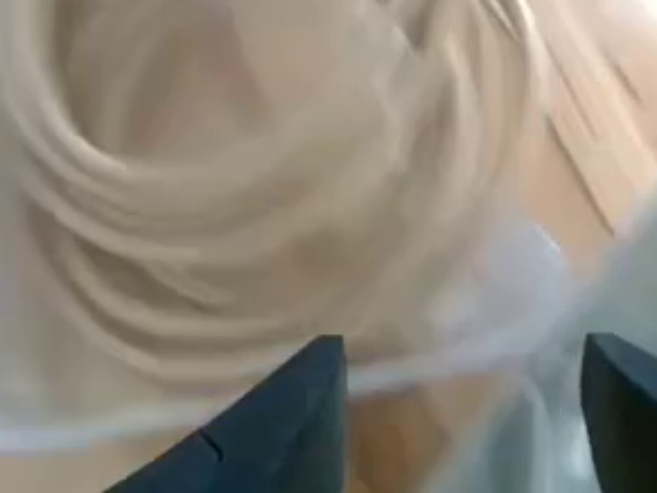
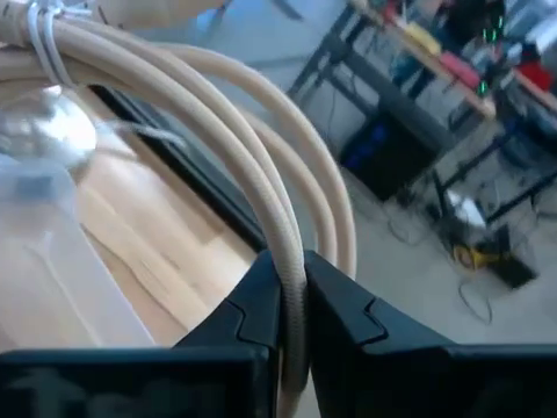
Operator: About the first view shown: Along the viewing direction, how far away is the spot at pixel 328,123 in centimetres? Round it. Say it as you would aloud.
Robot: Eighteen centimetres.
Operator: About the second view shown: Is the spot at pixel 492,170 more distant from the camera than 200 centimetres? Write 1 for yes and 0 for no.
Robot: 1
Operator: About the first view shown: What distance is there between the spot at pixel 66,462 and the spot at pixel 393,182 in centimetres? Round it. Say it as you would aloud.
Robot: Twelve centimetres.
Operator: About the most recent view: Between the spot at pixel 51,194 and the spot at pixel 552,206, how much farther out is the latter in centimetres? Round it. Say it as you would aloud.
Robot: Two hundred sixty-one centimetres.
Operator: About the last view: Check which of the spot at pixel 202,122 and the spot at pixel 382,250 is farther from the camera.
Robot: The spot at pixel 382,250.
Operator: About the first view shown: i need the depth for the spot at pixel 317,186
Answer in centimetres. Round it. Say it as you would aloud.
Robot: Eighteen centimetres.
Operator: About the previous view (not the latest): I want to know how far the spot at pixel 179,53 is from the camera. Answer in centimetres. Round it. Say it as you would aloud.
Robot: Twenty-seven centimetres.
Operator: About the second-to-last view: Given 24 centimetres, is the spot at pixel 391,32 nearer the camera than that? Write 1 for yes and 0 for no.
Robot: 1
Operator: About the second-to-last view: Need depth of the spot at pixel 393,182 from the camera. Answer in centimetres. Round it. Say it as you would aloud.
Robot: Eighteen centimetres.
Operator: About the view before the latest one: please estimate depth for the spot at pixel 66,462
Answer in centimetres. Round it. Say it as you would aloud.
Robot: Twenty-two centimetres.
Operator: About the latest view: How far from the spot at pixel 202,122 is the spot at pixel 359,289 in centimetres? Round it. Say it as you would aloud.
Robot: Five centimetres.
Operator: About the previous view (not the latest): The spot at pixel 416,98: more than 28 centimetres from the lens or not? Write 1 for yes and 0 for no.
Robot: 0
